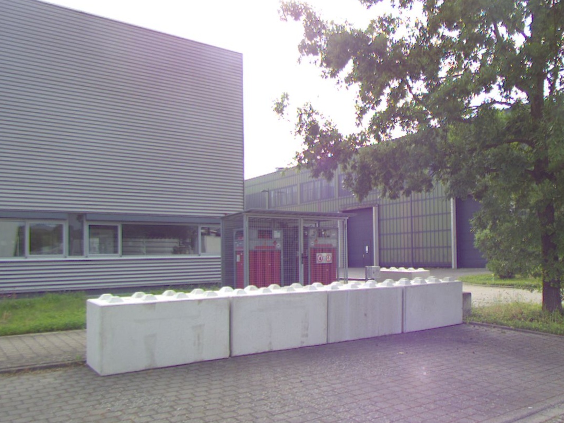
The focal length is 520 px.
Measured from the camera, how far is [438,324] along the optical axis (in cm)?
914

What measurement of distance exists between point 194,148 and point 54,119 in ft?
14.4

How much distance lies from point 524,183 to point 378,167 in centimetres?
413

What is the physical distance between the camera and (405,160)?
8947 mm

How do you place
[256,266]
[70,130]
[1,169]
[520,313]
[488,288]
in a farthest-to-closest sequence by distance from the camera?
[488,288] > [70,130] > [1,169] > [256,266] > [520,313]

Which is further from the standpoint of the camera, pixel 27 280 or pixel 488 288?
pixel 488 288

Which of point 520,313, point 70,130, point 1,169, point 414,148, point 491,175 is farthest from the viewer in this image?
point 70,130

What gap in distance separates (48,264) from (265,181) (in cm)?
4298

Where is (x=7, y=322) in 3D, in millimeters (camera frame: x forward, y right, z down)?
(9633, -4748, 1881)

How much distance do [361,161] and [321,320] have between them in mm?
3609

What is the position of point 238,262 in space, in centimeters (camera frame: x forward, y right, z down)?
(1274, -101, 121)

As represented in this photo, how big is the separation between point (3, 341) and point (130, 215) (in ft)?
30.8

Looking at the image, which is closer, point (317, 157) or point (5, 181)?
point (317, 157)

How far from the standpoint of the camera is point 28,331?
9214mm

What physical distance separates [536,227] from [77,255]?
43.7ft

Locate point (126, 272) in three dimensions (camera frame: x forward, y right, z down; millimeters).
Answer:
(17323, -4919, 1901)

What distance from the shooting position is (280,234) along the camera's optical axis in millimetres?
12856

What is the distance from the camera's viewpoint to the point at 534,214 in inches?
387

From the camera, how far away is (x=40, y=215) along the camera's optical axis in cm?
1614

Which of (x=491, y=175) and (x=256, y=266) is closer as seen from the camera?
(x=491, y=175)

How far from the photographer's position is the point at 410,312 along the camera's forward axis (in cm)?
878

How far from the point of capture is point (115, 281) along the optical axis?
1713 cm

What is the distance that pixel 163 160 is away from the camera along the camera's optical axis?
18233 mm
